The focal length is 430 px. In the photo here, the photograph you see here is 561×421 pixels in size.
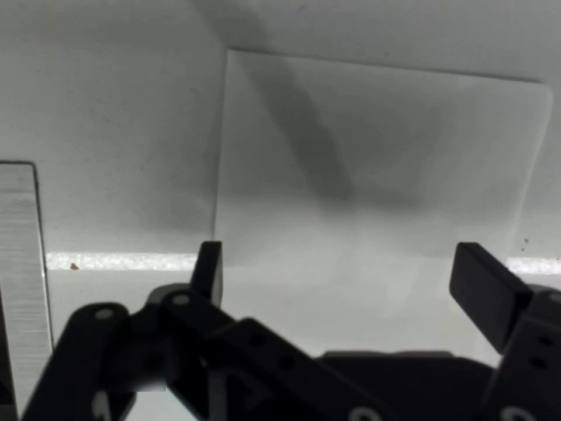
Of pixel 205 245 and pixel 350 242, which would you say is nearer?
pixel 205 245

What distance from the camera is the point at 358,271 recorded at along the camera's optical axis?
17.9 centimetres

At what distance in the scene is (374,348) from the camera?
192 mm

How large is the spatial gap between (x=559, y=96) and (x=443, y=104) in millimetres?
44

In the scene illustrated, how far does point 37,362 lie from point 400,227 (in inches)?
6.24

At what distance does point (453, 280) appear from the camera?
16.3 centimetres

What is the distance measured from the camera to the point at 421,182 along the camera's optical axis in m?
0.17

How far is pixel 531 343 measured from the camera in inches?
3.70

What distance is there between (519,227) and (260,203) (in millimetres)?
106

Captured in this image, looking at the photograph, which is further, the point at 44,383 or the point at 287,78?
the point at 287,78

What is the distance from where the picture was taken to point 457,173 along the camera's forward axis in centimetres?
17.0

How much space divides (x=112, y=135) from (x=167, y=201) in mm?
30

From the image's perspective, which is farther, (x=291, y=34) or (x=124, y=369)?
(x=291, y=34)

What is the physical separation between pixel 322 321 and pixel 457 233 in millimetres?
66

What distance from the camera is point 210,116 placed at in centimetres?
15.2

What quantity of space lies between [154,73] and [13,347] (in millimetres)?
123

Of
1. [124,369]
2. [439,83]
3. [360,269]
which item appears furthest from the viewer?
[360,269]

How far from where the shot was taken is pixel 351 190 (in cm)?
16.7

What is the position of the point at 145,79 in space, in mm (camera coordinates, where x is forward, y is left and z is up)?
(145, 46, 45)

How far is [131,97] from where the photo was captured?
0.15 m

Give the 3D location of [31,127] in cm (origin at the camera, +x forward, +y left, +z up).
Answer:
(14.5, 8.7, 2.9)

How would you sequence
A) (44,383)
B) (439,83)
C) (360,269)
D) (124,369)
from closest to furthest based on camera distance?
(44,383) → (124,369) → (439,83) → (360,269)

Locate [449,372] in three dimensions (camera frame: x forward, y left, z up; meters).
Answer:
(0.093, -0.035, -0.034)
